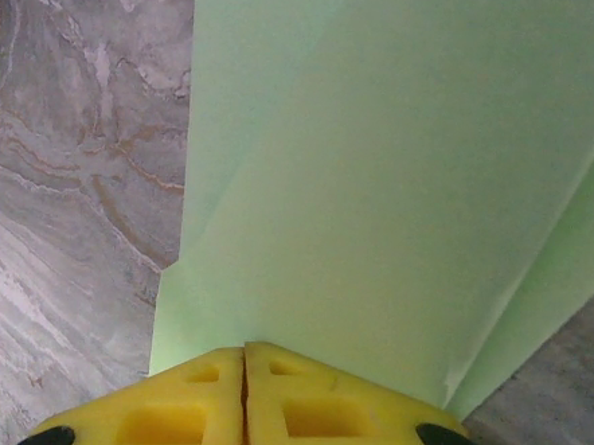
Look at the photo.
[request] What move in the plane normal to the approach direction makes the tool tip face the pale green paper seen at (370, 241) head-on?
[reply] 1.7 cm to the right; 3.2 cm up.
